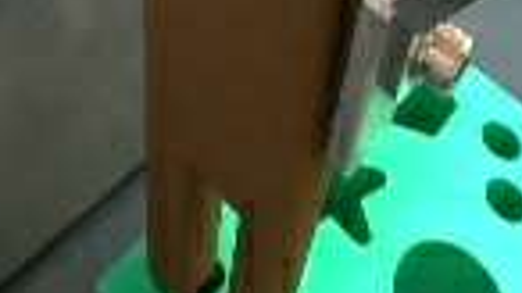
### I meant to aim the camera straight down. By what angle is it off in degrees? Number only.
42

